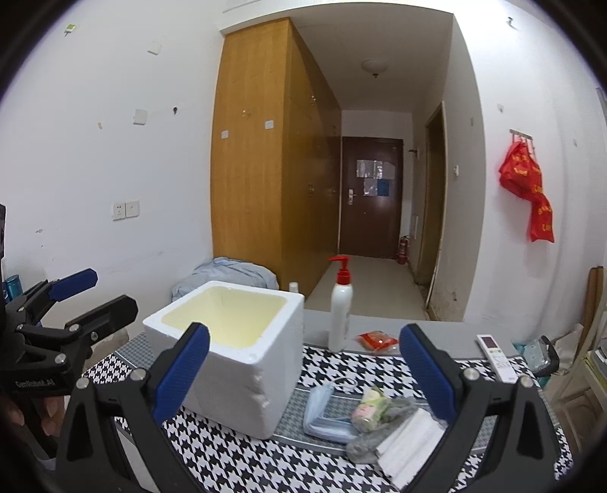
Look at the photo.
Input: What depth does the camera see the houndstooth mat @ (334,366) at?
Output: 415 millimetres
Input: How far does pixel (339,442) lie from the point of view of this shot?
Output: 246 millimetres
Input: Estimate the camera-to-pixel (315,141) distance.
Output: 2120 millimetres
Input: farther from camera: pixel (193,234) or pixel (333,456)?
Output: pixel (193,234)
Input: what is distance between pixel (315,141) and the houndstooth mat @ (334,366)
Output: 2195 millimetres
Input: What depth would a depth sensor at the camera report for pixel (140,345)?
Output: 416 millimetres
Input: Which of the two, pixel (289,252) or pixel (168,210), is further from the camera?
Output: pixel (289,252)
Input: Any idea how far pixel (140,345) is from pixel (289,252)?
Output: 1374 millimetres
